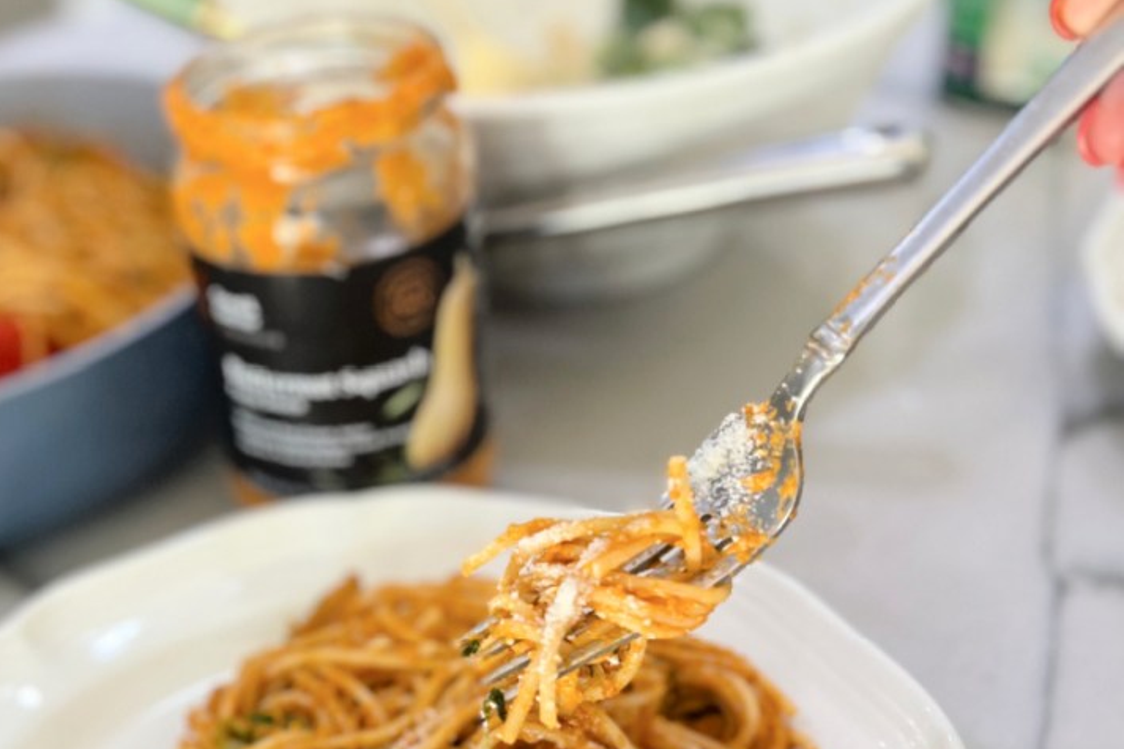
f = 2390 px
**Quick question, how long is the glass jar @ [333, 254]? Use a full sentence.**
The longest measurement of the glass jar @ [333, 254] is around 13.7 cm.

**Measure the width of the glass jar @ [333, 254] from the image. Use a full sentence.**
The real width of the glass jar @ [333, 254] is roughly 7.9 cm.

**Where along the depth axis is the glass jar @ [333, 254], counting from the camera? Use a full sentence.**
The estimated depth of the glass jar @ [333, 254] from the camera is 69.1 cm.

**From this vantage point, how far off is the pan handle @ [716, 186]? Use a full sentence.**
From the look of it, the pan handle @ [716, 186] is 73.2 cm from the camera.

